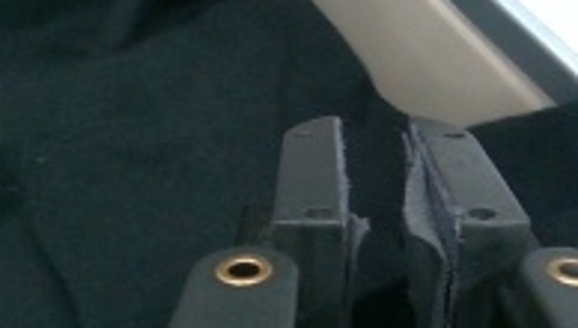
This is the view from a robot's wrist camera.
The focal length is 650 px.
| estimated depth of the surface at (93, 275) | 189 mm |
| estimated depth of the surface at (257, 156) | 206 mm |
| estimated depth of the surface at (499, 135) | 127 mm |
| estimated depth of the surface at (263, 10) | 239 mm |
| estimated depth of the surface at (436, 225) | 93 mm |
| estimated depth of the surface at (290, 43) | 229 mm |
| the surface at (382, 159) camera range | 195 mm |
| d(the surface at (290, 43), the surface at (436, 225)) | 147 mm |
